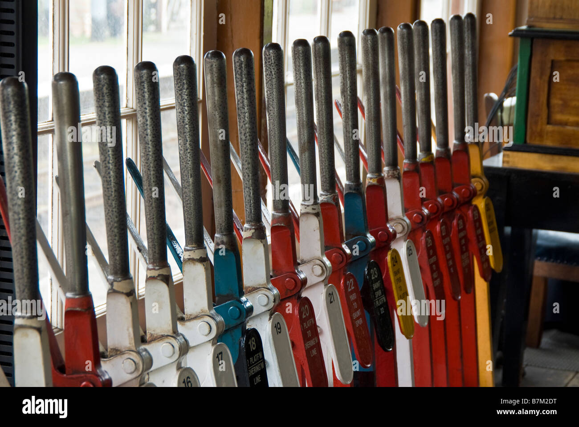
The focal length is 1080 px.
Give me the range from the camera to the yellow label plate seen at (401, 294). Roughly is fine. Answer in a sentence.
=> The estimated depth of the yellow label plate seen at (401, 294) from the camera is 2.4 m.
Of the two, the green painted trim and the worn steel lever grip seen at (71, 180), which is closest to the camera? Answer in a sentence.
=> Comparing how far the green painted trim and the worn steel lever grip seen at (71, 180) are from the camera, the nearer is the worn steel lever grip.
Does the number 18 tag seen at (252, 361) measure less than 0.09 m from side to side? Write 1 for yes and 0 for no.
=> 1
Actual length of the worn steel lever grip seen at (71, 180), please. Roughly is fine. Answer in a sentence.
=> Tip to tip, the worn steel lever grip seen at (71, 180) measures about 0.4 m.
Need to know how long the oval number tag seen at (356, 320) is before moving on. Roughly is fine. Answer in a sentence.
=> The estimate for the length of the oval number tag seen at (356, 320) is 0.2 m.
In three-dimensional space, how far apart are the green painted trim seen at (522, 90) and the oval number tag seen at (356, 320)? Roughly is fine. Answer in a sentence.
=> The direct distance between the green painted trim seen at (522, 90) and the oval number tag seen at (356, 320) works out to 1.0 m.
